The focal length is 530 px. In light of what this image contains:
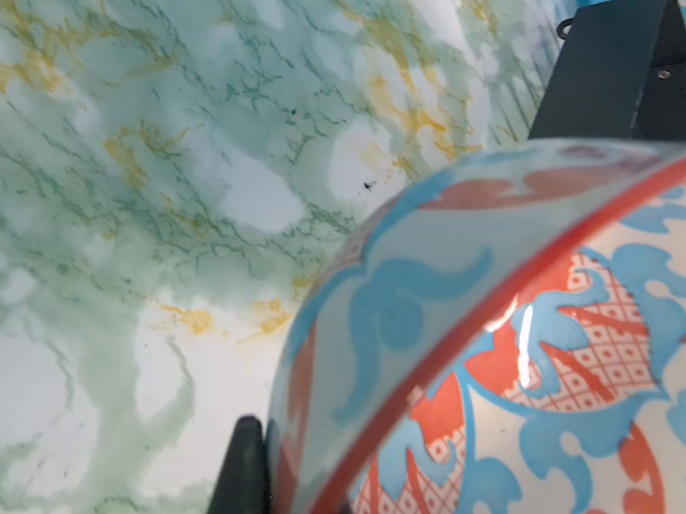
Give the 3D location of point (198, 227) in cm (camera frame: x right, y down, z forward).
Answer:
(-4.9, -1.0, 17.4)

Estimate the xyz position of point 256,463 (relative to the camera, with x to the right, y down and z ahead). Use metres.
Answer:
(-0.014, 0.028, 0.086)

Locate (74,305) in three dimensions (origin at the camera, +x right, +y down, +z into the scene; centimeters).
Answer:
(-7.7, 1.3, 14.6)

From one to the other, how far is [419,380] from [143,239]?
118mm

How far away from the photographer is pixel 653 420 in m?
0.149

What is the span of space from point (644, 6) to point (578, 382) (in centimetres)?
25.8

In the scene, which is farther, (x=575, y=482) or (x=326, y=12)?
(x=326, y=12)

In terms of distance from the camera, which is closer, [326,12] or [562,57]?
[326,12]

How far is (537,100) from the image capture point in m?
0.358

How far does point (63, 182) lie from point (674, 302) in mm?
157

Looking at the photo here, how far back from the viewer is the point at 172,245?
0.168 metres

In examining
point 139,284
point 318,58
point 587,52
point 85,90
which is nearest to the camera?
point 85,90

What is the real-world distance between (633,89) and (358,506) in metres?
0.241

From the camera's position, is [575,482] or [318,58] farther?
[318,58]

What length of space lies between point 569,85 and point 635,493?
224mm

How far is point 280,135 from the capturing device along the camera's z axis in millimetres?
198

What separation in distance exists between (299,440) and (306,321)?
0.018 m

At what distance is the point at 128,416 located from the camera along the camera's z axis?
163 millimetres

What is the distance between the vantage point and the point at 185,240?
17.1 cm

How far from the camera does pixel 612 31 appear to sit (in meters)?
0.318

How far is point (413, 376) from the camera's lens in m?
0.066

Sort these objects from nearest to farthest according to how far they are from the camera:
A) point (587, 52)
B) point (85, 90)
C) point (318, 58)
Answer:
1. point (85, 90)
2. point (318, 58)
3. point (587, 52)

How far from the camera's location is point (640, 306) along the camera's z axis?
0.469ft
